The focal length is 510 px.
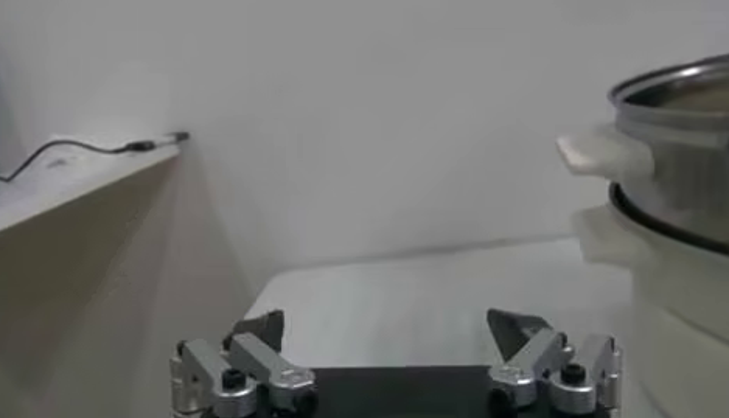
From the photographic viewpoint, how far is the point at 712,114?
9.86 inches

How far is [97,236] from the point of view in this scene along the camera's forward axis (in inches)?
31.77

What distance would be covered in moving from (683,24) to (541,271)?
12.80 inches

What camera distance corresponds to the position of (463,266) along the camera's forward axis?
0.655 m

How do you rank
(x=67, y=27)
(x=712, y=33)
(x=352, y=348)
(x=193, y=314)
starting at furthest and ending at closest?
(x=193, y=314) → (x=67, y=27) → (x=712, y=33) → (x=352, y=348)

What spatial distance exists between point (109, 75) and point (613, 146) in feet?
2.233

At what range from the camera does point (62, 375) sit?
90.4cm

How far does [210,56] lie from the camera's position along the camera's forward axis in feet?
2.272

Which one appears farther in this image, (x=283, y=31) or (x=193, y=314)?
(x=193, y=314)

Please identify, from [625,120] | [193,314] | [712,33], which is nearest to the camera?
[625,120]

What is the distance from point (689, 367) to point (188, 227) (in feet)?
2.162

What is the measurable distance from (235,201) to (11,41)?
40.6 centimetres

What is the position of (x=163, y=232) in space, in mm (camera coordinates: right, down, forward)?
(-309, 36, 784)

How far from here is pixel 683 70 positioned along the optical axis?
421mm

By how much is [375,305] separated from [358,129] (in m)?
0.235

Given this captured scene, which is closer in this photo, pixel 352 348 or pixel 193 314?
pixel 352 348

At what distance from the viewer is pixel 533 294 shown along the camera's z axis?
553 millimetres

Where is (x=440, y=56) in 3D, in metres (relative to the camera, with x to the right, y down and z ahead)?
(0.095, -0.190, 0.641)

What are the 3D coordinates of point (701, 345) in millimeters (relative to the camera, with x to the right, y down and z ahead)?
(192, 78, 295)

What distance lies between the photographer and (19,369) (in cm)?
91.7

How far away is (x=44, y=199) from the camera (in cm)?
48.2

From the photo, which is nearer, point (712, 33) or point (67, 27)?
point (712, 33)

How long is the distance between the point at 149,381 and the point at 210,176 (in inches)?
15.50
